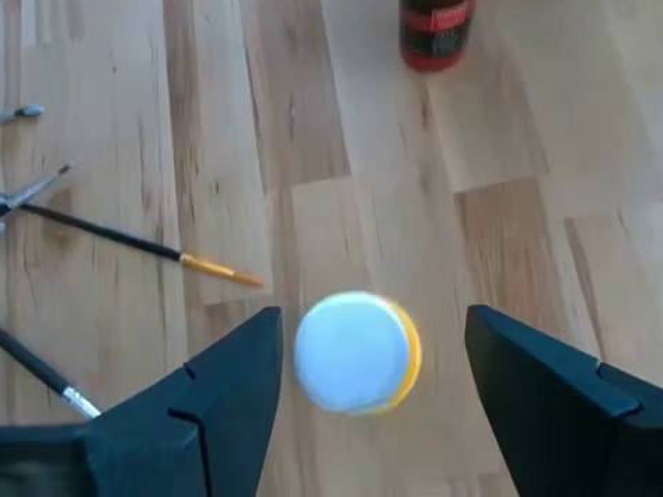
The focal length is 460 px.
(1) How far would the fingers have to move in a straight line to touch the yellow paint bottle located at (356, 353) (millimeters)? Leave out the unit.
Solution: 11
